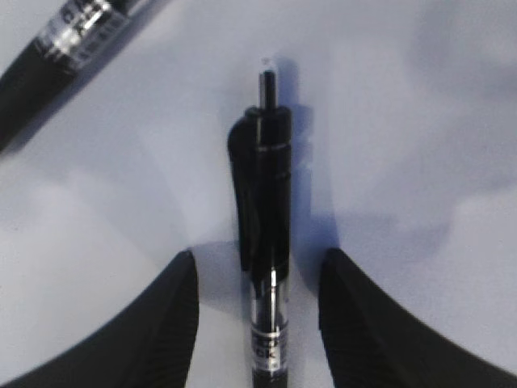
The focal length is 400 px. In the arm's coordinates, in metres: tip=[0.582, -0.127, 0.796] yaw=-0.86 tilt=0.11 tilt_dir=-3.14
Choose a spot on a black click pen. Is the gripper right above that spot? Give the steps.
Black click pen: at (262, 242)
Spot straight below the gripper: (256, 262)
Gap right in the image ≈ 0.002 m
Gap up in the image ≈ 0.015 m
Image right, in the arm's axes = (cos(yaw), sin(yaw)) = (cos(-0.86), sin(-0.86)) = (0.652, -0.758)
Image up, in the arm's axes = (-sin(yaw), cos(yaw)) = (0.758, 0.652)
Move = gap right * image right + gap up * image up = 0.002 * (0.652, -0.758) + 0.015 * (0.758, 0.652) = (0.013, 0.008) m
Goal = tip + move = (0.582, -0.127) + (0.013, 0.008) = (0.595, -0.119) m
Length of the move = sqrt(0.013^2 + 0.008^2) = 0.015 m
Lined up (within 0.02 m)? 0.015 < 0.02, so yes
